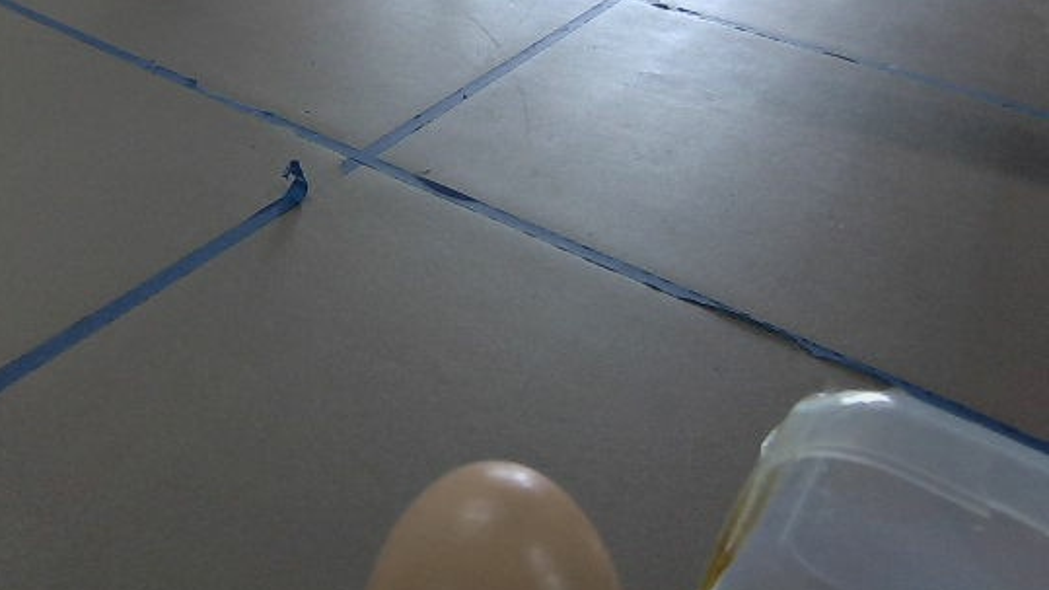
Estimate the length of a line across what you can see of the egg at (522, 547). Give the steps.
Physical span ≈ 3.9 cm
Endpoints: (384, 547), (606, 547)
Apparent span = 606 - 384 = 222 px
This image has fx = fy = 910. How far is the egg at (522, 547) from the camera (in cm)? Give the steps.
Distance = focal length × physical span / apparent span = 910 × 3.9 / 222 = 16.0 cm
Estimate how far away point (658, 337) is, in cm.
40.9
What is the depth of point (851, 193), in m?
0.55
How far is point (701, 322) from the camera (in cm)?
42.2
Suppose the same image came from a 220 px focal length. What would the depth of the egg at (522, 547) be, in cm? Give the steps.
Distance = focal length × physical span / apparent span = 220 × 3.9 / 222 = 3.9 cm
